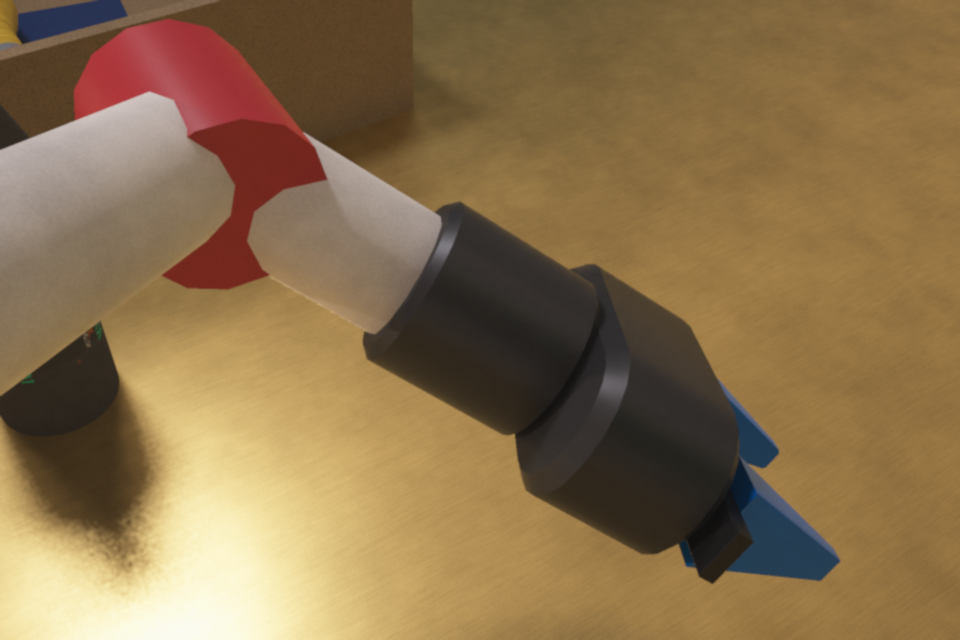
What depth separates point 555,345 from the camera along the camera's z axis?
279 millimetres

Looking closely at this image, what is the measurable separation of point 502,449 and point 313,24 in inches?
12.13

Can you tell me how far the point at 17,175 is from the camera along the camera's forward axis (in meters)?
0.187

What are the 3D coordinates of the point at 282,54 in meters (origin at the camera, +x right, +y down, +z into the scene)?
(-0.126, -0.169, 0.610)

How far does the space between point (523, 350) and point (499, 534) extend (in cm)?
19.4

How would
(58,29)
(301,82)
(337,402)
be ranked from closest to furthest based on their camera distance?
(337,402), (301,82), (58,29)

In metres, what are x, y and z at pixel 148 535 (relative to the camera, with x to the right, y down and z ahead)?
(-0.153, 0.099, 0.440)

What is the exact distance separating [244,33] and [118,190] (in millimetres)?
412

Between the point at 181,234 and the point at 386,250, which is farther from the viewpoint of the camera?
the point at 386,250

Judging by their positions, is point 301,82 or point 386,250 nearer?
point 386,250

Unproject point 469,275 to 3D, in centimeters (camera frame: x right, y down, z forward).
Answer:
(-0.3, -1.3, 27.1)

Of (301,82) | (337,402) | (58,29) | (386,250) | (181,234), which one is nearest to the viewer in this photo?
(181,234)

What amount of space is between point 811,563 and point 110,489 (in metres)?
0.322

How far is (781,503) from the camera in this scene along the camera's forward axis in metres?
0.292

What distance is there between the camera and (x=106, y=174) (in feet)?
0.671

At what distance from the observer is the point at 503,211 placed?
24.53 inches

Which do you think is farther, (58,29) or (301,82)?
(58,29)

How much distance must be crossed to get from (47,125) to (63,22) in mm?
272

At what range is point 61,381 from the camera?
1.503 feet

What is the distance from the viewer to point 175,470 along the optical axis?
18.37 inches

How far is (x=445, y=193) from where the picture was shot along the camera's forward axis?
24.98 inches

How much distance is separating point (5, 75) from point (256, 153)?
337 mm

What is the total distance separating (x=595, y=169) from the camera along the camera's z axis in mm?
661
